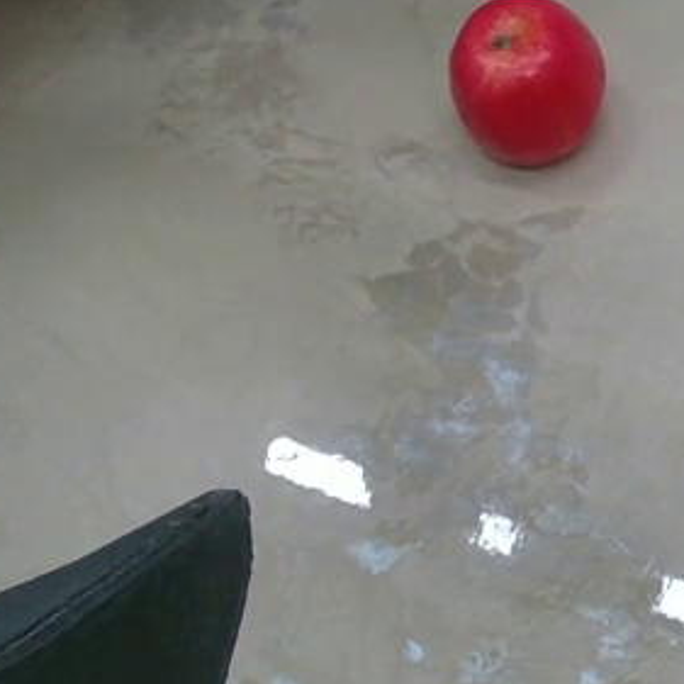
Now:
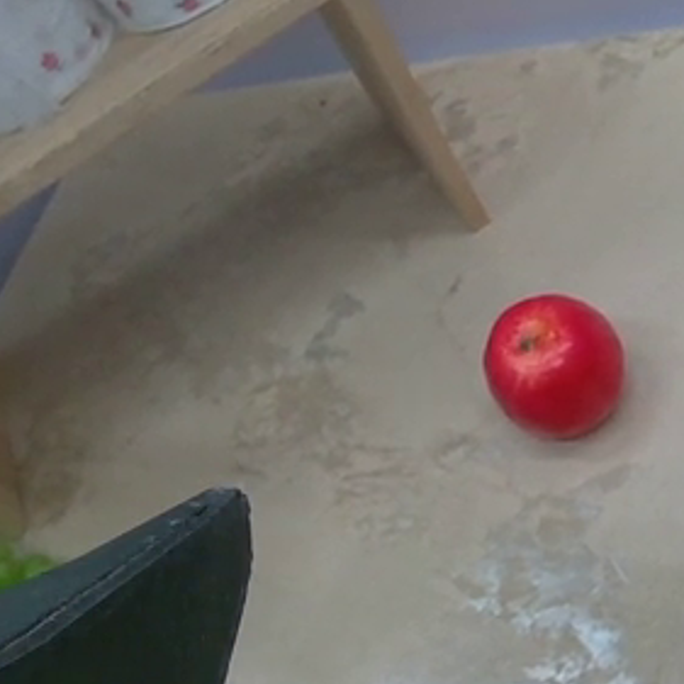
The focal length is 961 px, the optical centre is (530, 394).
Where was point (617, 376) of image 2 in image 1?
[592, 105]
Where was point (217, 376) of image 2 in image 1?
[157, 24]
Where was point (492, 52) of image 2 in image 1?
out of view
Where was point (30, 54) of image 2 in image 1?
out of view
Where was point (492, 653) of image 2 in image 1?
[391, 370]
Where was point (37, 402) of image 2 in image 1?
out of view
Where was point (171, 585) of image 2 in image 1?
on the gripper
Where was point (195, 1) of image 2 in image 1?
out of view
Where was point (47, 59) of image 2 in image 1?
out of view
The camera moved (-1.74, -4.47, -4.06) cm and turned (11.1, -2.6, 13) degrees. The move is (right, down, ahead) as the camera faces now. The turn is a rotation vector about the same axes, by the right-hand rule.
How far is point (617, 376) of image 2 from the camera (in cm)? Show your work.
In image 1: (592, 105)
Lens distortion: small
Corrected for the turn = (592, 105) rotated by (-11.1, 2.6, -13) degrees = (589, 286)
Disparity in y = 286 − 376 = -90 px
Pixels from centre = 286 − 394 = -108 px
Depth = (focal length × move down − pixels from centre × move ahead) ÷ disparity = (961 × (-4.47) − (-108) × (-4.06)) ÷ (-90) = (-4295.67 − 438.48) ÷ (-90) = -4734.15 ÷ (-90) = 52.6 cm
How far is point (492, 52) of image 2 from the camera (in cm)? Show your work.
In image 1: out of view, so can't triangulate
Depth ≈ 76.2 cm
